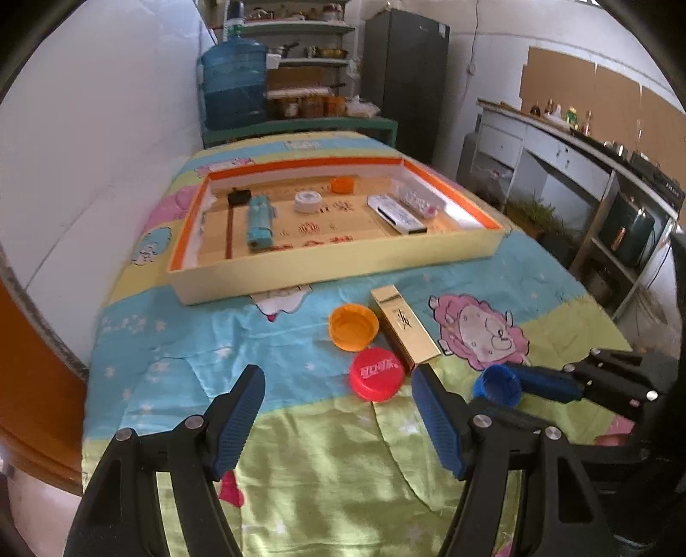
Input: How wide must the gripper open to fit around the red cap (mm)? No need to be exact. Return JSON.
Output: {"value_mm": 30}
